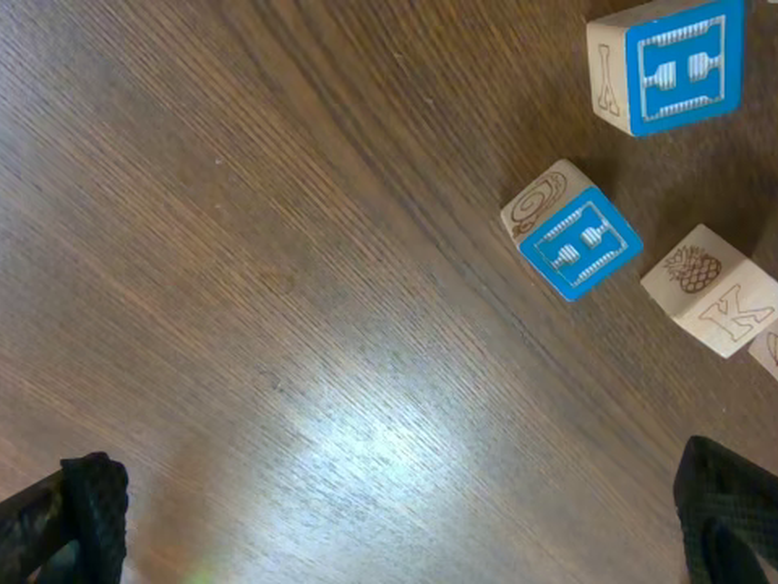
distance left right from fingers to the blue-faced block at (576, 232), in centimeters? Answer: Right 6.0cm
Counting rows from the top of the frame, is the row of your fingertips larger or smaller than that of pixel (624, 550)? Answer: Smaller
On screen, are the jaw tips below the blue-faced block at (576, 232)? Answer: Yes
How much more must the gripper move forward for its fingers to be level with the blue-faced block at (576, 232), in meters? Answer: About 0.085m
